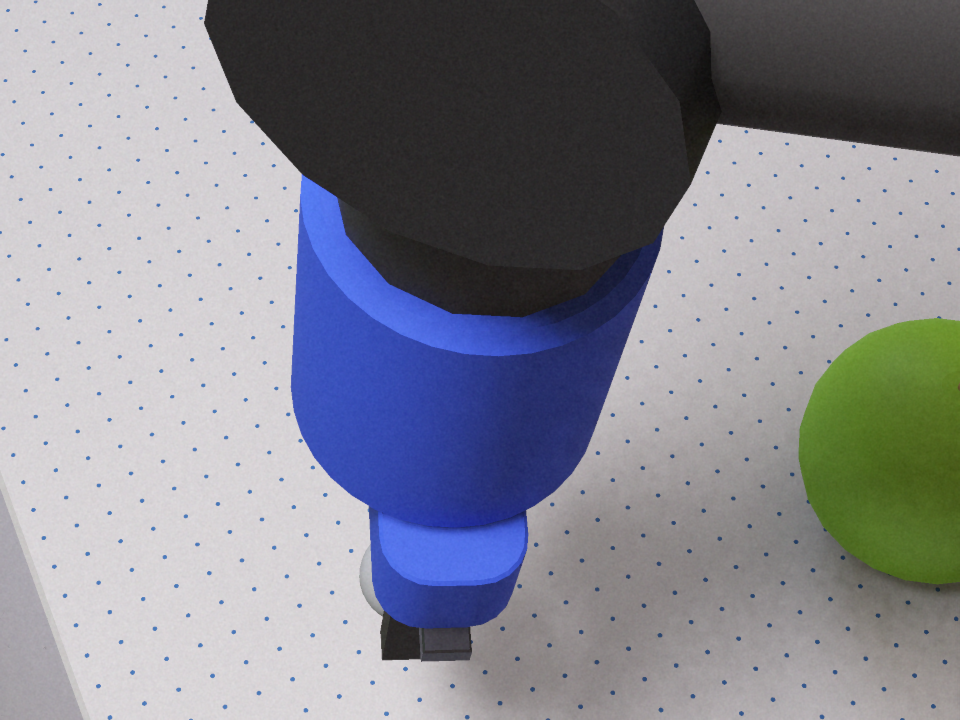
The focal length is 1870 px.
depth at the spot at pixel [565, 58] = 23.4 centimeters.
which nearer the spot at pixel [834, 340] vs the spot at pixel [955, 563] = The spot at pixel [955, 563].
sensor-to-spot at pixel [291, 553] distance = 59.7 centimeters.
camera proximity the spot at pixel [811, 497] vs the spot at pixel [790, 161] = The spot at pixel [811, 497].
distance from camera to the spot at pixel [937, 165] = 68.4 centimeters.
the spot at pixel [937, 165] / the spot at pixel [790, 161] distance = 5.4 centimeters.
